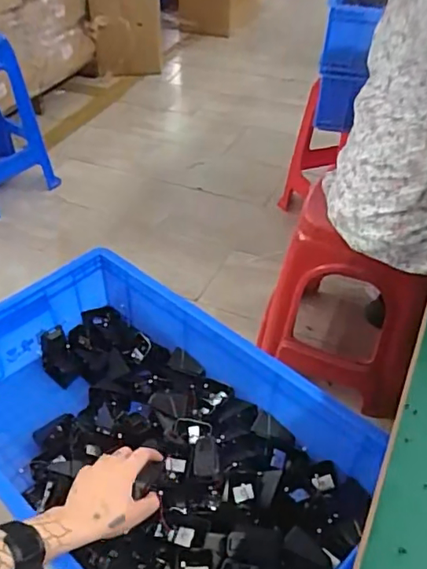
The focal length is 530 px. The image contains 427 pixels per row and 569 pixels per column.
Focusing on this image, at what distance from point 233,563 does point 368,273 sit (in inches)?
29.28

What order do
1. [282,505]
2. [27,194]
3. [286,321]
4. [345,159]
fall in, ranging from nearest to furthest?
[282,505] → [345,159] → [286,321] → [27,194]

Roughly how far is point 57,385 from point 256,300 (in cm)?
93.3

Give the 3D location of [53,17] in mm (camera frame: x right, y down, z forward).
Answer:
(-742, -1219, 2551)

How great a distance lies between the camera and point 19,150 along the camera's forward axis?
2255mm

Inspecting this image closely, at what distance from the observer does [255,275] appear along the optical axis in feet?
5.98

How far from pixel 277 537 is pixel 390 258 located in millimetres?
631

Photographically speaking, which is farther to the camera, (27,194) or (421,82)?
(27,194)

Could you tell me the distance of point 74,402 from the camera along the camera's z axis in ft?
2.86

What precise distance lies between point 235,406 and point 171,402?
10.1 centimetres

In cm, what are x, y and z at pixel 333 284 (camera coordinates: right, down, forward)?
(37.4, 0.7, 171.8)

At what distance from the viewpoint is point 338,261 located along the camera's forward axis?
1189mm

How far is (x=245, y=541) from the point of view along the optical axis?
62.0 centimetres

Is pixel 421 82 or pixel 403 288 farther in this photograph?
pixel 403 288

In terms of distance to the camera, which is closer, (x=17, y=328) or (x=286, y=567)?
(x=286, y=567)

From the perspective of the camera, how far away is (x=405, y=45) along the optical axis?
91.9 centimetres

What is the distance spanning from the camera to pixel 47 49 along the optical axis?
2.63m

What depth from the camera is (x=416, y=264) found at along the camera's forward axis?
41.82 inches

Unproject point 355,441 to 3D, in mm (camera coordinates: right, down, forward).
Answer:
(188, 211, 705)

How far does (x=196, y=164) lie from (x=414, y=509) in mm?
1962

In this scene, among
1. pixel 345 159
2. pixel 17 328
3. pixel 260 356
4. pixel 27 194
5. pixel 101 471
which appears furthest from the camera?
pixel 27 194

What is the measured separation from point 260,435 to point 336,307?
97.0 centimetres

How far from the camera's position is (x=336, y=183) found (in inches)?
45.81
